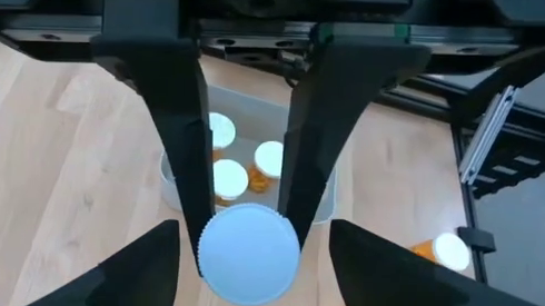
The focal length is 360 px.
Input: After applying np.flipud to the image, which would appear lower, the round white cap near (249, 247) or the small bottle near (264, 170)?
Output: The small bottle
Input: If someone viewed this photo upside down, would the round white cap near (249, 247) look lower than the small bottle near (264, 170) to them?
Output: No
